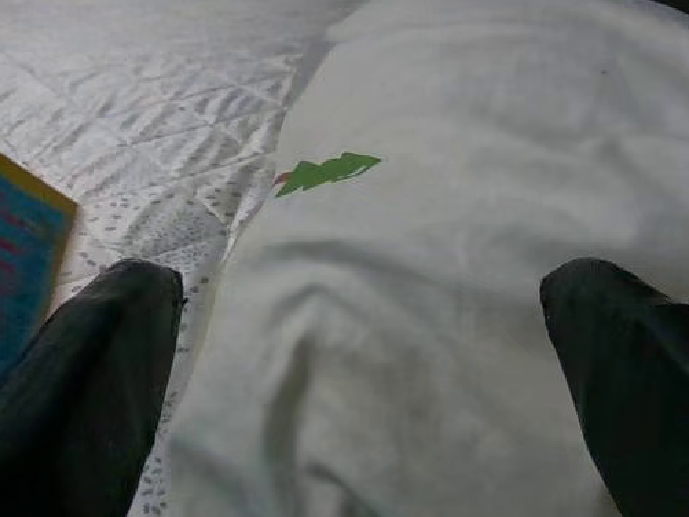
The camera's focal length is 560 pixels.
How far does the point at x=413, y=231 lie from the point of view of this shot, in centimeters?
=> approximately 20.1 cm
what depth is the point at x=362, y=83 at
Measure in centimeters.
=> approximately 31.8 cm
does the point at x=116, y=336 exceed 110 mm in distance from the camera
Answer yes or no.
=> no
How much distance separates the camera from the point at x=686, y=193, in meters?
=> approximately 0.179 m
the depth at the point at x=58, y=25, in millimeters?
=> approximately 969 mm
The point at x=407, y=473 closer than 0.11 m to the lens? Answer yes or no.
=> no
